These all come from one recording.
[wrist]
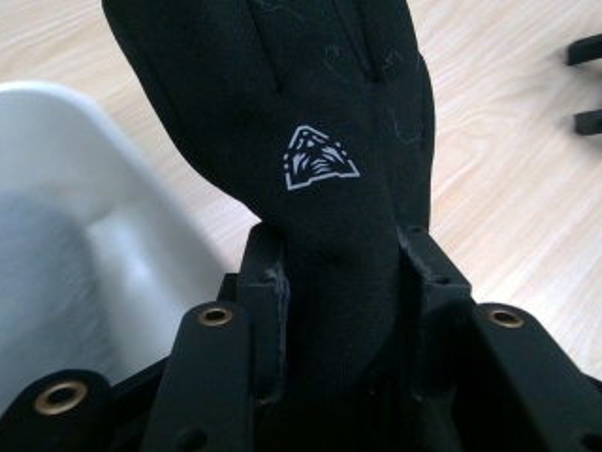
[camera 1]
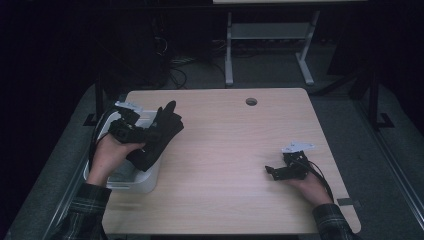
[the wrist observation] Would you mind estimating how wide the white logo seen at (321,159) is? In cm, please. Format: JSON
{"answer_cm": 1.4}

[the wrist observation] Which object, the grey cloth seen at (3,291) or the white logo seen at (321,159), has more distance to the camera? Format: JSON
{"answer": "grey cloth"}

